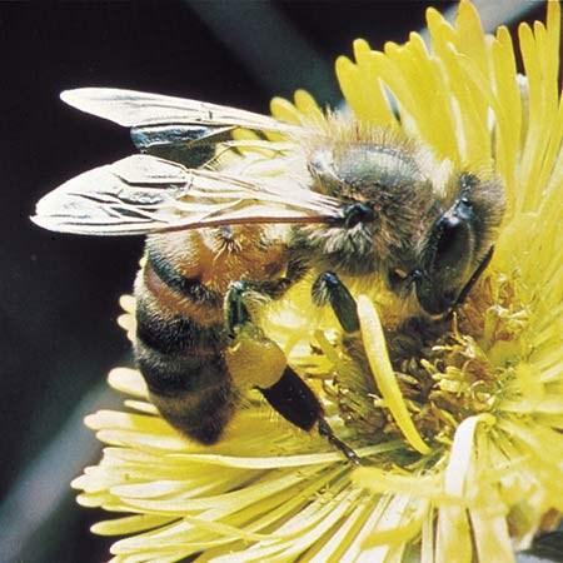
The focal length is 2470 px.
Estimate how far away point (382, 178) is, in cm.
7.4
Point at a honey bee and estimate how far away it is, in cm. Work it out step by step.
Pixel: (269, 239)
Endpoints: (40, 224), (498, 224)
Apparent span = 498 - 40 = 458 px
True span ~ 1.4 cm
Depth = focal length * true span / apparent span = 2470 * 1.4 / 458 = 7.6 cm
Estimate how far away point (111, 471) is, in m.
0.081
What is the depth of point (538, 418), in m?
0.074
